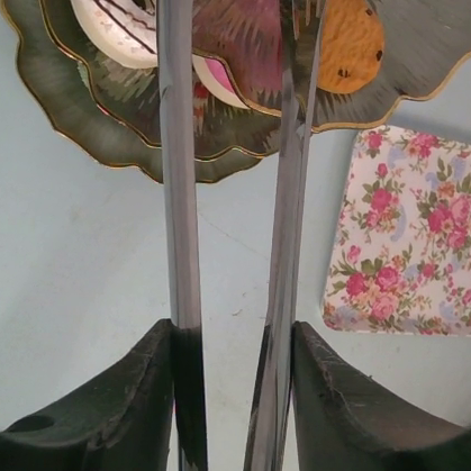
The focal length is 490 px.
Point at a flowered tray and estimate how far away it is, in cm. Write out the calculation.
Pixel: (449, 205)
Opposite edges: (423, 332), (461, 143)
Apparent size = sqrt((461 - 423)**2 + (332 - 143)**2) = 193 px
Actual size ~ 21.6 cm
Depth = focal length * actual size / apparent size = 490 * 21.6 / 193 = 54.8 cm
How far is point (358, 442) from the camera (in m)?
0.063
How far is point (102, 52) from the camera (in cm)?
25.1
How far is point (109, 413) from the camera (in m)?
0.078
